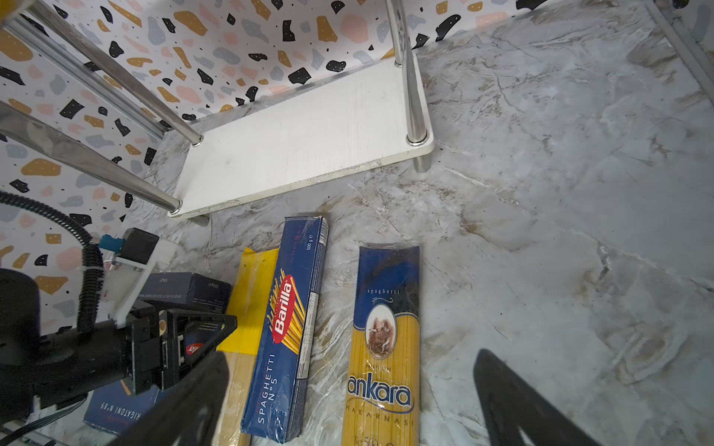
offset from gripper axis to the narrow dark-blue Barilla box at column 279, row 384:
Left by 8.8 centimeters, down by 20.7 centimeters
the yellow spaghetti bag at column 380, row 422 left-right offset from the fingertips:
Right by 2.9 centimeters
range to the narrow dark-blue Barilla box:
29.7 centimeters
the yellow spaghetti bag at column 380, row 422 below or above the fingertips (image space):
Below
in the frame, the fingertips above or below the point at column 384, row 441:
Above
